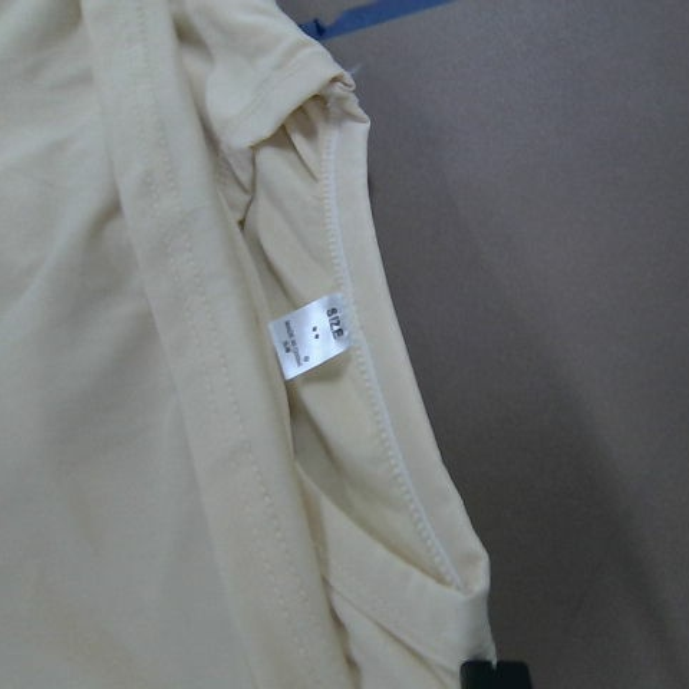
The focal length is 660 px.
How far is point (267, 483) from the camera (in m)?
0.191
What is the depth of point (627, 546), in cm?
22.1
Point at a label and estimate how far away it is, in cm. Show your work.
Position in the image: (309, 336)
Opposite edges: (278, 352), (345, 318)
Apparent span = √((345 - 278)² + (352 - 318)²) = 75 px
Real span ≈ 2.5 cm
Distance = focal length · real span / apparent span = 660 · 2.5 / 75 = 22.0 cm
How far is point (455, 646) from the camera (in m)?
0.159
